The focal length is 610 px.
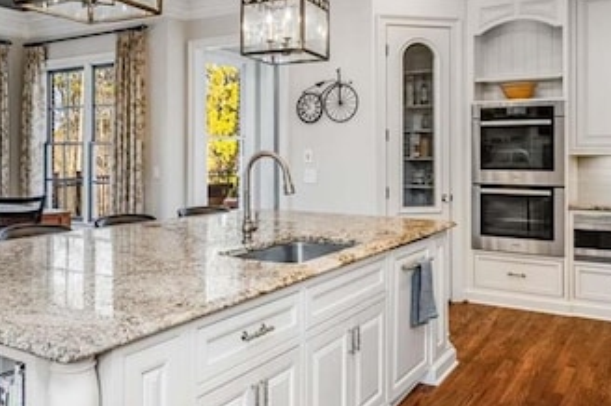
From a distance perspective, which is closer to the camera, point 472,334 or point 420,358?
point 420,358

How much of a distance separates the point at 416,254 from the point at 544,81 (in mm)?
2797

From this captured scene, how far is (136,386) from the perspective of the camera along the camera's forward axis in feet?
5.10

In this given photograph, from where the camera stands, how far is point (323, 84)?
542 centimetres

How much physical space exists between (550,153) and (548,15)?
1.14 meters

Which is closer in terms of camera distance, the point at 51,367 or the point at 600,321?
the point at 51,367

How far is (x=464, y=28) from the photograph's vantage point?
5385 millimetres

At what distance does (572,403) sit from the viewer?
3.45 meters

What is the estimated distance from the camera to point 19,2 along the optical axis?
7.58 ft

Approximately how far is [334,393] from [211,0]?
4587mm

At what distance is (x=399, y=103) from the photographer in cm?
534

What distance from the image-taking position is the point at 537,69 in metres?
5.33

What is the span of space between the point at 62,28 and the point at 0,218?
2.97m

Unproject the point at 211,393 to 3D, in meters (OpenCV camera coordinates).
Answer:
(-0.27, 0.55, 1.82)

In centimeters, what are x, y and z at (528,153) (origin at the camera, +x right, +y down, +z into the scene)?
(186, -43, 525)

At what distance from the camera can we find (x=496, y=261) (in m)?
5.48

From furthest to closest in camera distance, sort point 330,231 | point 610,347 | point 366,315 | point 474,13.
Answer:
point 474,13
point 610,347
point 330,231
point 366,315

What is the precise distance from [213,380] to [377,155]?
12.0ft

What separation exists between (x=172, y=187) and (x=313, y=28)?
3223 millimetres

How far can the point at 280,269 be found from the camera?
7.38 ft

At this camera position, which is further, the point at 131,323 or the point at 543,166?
the point at 543,166

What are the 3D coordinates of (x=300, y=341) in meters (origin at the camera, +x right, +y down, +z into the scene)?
(-0.02, 0.49, 2.27)

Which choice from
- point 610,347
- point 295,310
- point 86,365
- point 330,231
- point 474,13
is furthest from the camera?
point 474,13
